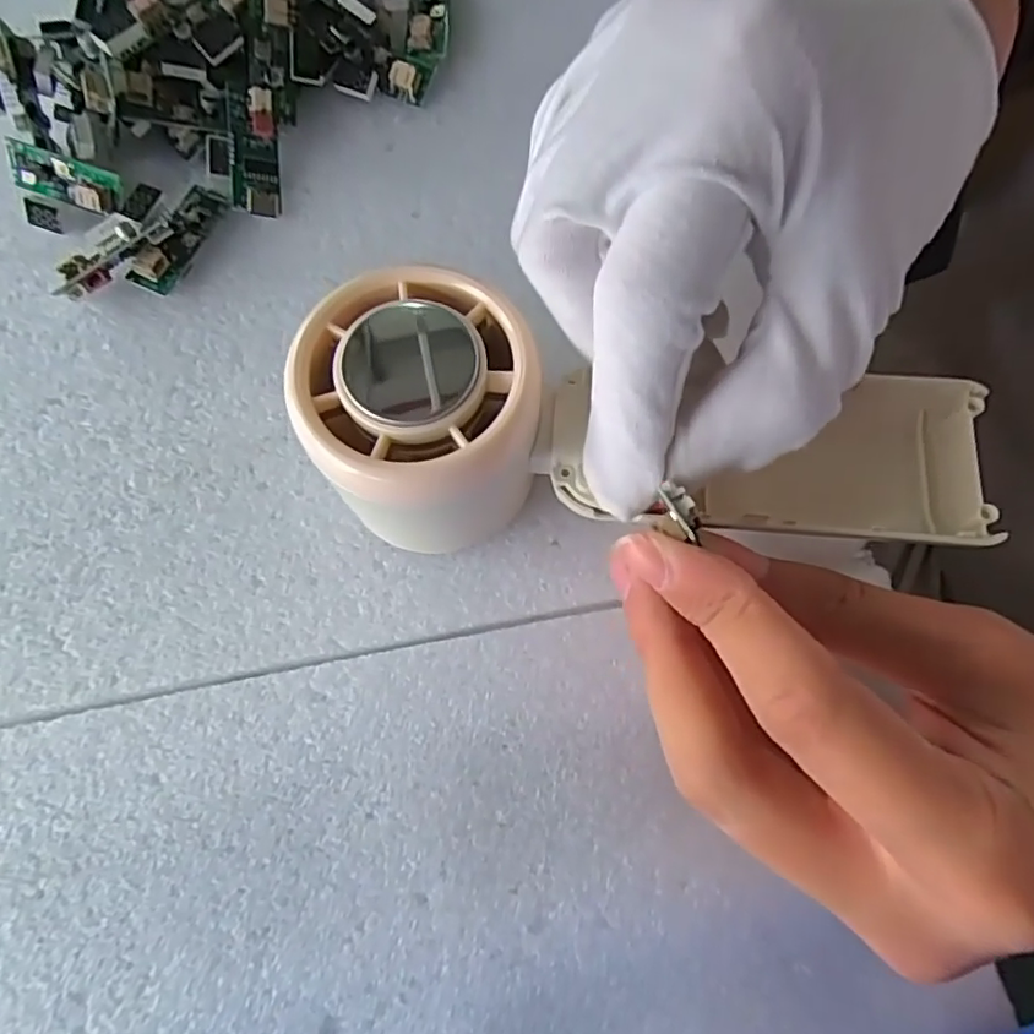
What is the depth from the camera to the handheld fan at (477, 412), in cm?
17.7
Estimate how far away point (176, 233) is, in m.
0.21
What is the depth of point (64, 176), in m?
0.21
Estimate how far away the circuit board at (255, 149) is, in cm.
21.7
